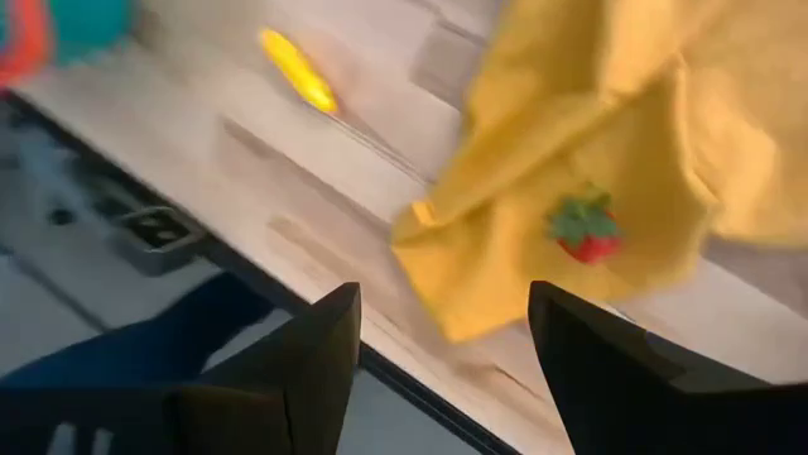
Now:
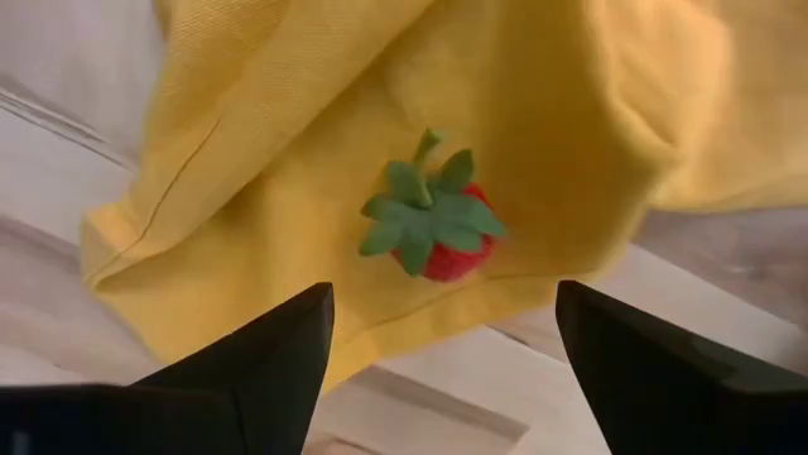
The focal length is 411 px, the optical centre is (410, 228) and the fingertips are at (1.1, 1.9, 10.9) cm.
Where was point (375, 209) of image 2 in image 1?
[552, 218]
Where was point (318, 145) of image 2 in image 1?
[525, 186]
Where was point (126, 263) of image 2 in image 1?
[422, 230]
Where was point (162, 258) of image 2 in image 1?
[437, 232]
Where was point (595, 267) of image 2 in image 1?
[672, 267]
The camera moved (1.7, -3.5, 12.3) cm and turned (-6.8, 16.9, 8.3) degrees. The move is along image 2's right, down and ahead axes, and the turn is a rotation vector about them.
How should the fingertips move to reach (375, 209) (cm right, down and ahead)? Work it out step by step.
Match in image 1: (552, 218)
Lens distortion: small
With the camera's turn undone = (552, 218) rotated by (6.8, -16.9, -8.3) degrees = (420, 159)
Parallax in y = 159 - 209 = -50 px
Pixels from centre = 159 - 228 = -69 px
Depth = (focal length * move down - pixels from centre * move ahead) / parallax = (411 * (-3.5) - (-69) * 12.3) / (-50) = (-1438.5 - (-848.7)) / (-50) = -589.8 / (-50) = 11.8 cm
Right of the camera = (x - centre x) * depth / focal length = (375 - 410) * 11.8 / 411 = -1.0 cm
Down from the camera = (y - centre y) * depth / focal length = (209 - 228) * 11.8 / 411 = -0.5 cm
Offset = (right, down, depth) - fingertips = (-1.0, -0.5, 11.8) - (1.1, 1.9, 10.9) = (-2.1, -2.4, 0.9) cm
Would closing now pinch that exact spot? no
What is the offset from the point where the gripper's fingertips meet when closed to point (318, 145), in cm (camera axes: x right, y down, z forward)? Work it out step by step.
Match in image 1: (525, 186)
Lens distortion: small
With the camera's turn undone = (525, 186) rotated by (6.8, -16.9, -8.3) degrees = (392, 131)
Parallax in x = 392 - 318 = 74 px
Pixels from centre = 392 - 410 = -18 px
Depth = (focal length * move right - pixels from centre * move ahead) / parallax = (411 * 1.7 - (-18) * 12.3) / 74 = (698.7 - (-221.4)) / 74 = 920.1 / 74 = 12.4 cm
Right of the camera = (x - centre x) * depth / focal length = (318 - 410) * 12.4 / 411 = -2.8 cm
Down from the camera = (y - centre y) * depth / focal length = (145 - 228) * 12.4 / 411 = -2.5 cm
Offset = (right, down, depth) - fingertips = (-2.8, -2.5, 12.4) - (1.1, 1.9, 10.9) = (-3.9, -4.4, 1.5) cm
Would closing now pinch that exact spot? no
